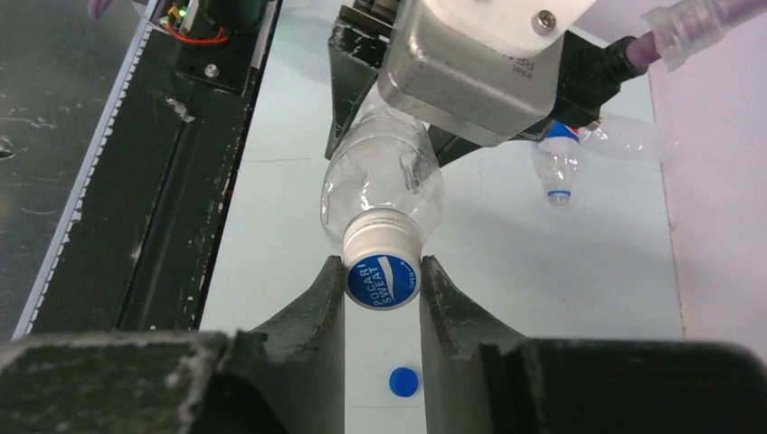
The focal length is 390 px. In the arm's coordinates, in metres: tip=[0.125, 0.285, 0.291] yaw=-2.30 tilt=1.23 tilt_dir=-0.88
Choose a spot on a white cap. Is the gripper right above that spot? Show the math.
White cap: at (382, 237)
Where the gripper would land: (384, 264)
Error right in the picture ~ -0.007 m
Error up in the picture ~ 0.006 m
Picture right, in the arm's axes = (cos(yaw), sin(yaw)) = (cos(-2.30), sin(-2.30)) = (-0.666, -0.746)
Picture up, in the arm's axes = (-sin(yaw), cos(yaw)) = (0.746, -0.666)
Move = error right * picture right + error up * picture up = -0.007 * (-0.666, -0.746) + 0.006 * (0.746, -0.666) = (0.009, 0.001) m
New position = tip + move = (0.125, 0.285) + (0.009, 0.001) = (0.134, 0.286) m
Distance to move = sqrt(0.009**2 + 0.001**2) = 0.009 m
Lined up (within 0.02 m)? 0.009 < 0.02, so yes
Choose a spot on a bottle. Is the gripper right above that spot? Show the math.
Bottle: at (382, 201)
Where the gripper would land: (384, 264)
Error right in the picture ~ 0.000 m
Error up in the picture ~ 0.027 m
Picture right, in the arm's axes = (cos(yaw), sin(yaw)) = (cos(-2.30), sin(-2.30)) = (-0.666, -0.746)
Picture up, in the arm's axes = (-sin(yaw), cos(yaw)) = (0.746, -0.666)
Move = error right * picture right + error up * picture up = 0.000 * (-0.666, -0.746) + 0.027 * (0.746, -0.666) = (0.020, -0.018) m
New position = tip + move = (0.125, 0.285) + (0.020, -0.018) = (0.145, 0.267) m
Distance to move = sqrt(0.020**2 + (-0.018)**2) = 0.027 m
Lined up (within 0.02 m)? 0.027 >= 0.02, so no
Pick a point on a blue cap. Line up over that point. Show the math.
Blue cap: at (403, 379)
Where the gripper would land: (384, 264)
Error right in the picture ~ 0.130 m
Error up in the picture ~ -0.068 m
Picture right, in the arm's axes = (cos(yaw), sin(yaw)) = (cos(-2.30), sin(-2.30)) = (-0.666, -0.746)
Picture up, in the arm's axes = (-sin(yaw), cos(yaw)) = (0.746, -0.666)
Move = error right * picture right + error up * picture up = 0.130 * (-0.666, -0.746) + (-0.068) * (0.746, -0.666) = (-0.137, -0.052) m
New position = tip + move = (0.125, 0.285) + (-0.137, -0.052) = (-0.012, 0.233) m
Distance to move = sqrt((-0.137)**2 + (-0.052)**2) = 0.147 m
Lined up before moving (within 0.02 m)? 0.147 >= 0.02, so no
